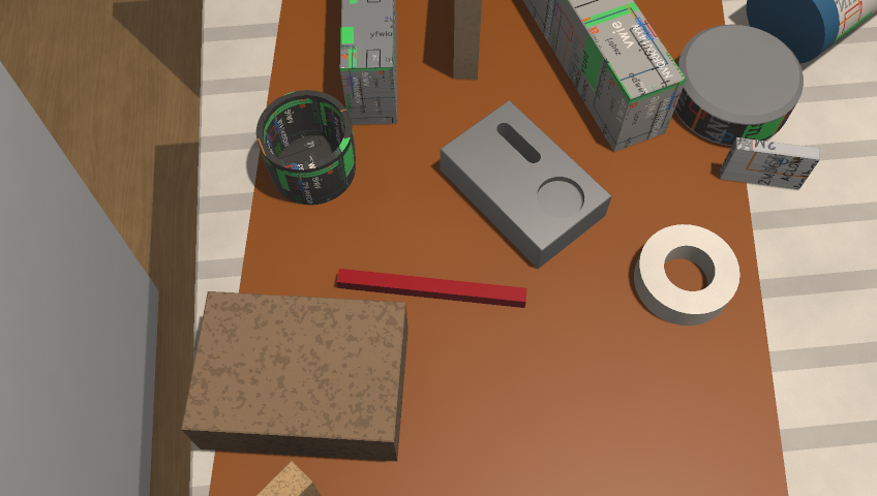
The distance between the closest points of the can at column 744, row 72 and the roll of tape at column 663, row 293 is 3.1 inches.
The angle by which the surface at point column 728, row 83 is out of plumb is 90°.
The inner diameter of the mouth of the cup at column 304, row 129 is 2.1 inches.
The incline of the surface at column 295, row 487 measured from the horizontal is 1°.
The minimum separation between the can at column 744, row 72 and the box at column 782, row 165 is 0.7 inches.
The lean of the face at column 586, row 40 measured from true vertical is 1°.
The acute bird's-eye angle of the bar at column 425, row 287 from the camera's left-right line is 7°.
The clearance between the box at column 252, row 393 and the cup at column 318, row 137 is 3.3 inches.
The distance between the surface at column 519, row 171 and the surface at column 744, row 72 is 6.8 inches.
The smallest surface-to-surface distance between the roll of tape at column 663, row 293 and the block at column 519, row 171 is 1.4 inches.
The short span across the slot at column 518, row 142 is 0.4 inches.
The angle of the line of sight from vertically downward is 27°.
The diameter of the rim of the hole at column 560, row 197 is 1.2 inches.
